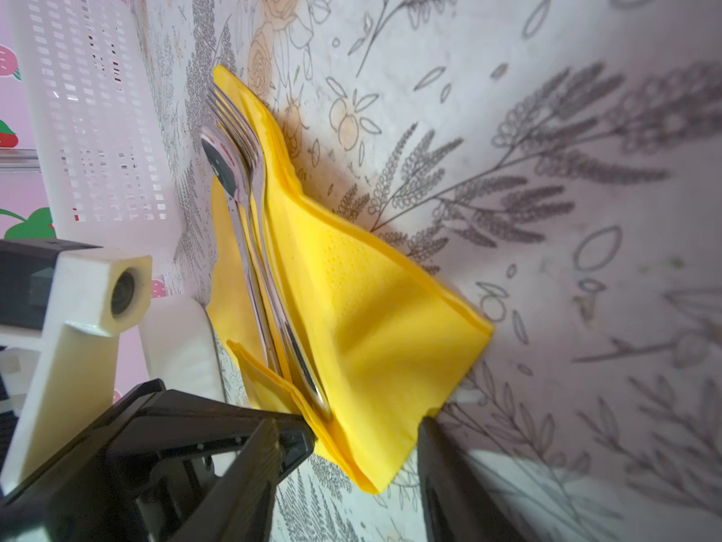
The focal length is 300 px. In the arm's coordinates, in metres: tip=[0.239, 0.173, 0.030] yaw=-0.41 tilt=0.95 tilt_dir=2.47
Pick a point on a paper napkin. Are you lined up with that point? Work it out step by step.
Paper napkin: pixel (370, 319)
Spot straight below the gripper: (386, 412)
Error right in the image ≈ -0.006 m
Error up in the image ≈ 0.030 m
Image right, in the arm's axes = (cos(yaw), sin(yaw)) = (cos(-0.41), sin(-0.41)) = (0.917, -0.399)
Image up, in the arm's axes = (-sin(yaw), cos(yaw)) = (0.399, 0.917)
Move = error right × image right + error up × image up = -0.006 × (0.917, -0.399) + 0.030 × (0.399, 0.917) = (0.006, 0.030) m
Target = tip + move = (0.239, 0.173) + (0.006, 0.030) = (0.245, 0.203) m
Distance to move = √(0.006² + 0.030²) = 0.031 m
Lined up (within 0.02 m)? 0.031 ≥ 0.02, so no
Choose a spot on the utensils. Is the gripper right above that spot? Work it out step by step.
Utensils: pixel (264, 263)
Spot straight below the gripper: (386, 412)
Error right in the image ≈ -0.097 m
Error up in the image ≈ 0.029 m
Image right, in the arm's axes = (cos(yaw), sin(yaw)) = (cos(-0.41), sin(-0.41)) = (0.917, -0.399)
Image up, in the arm's axes = (-sin(yaw), cos(yaw)) = (0.399, 0.917)
Move = error right × image right + error up × image up = -0.097 × (0.917, -0.399) + 0.029 × (0.399, 0.917) = (-0.077, 0.065) m
Target = tip + move = (0.239, 0.173) + (-0.077, 0.065) = (0.162, 0.238) m
Distance to move = √((-0.077)² + 0.065²) = 0.101 m
Lined up (within 0.02 m)? 0.101 ≥ 0.02, so no
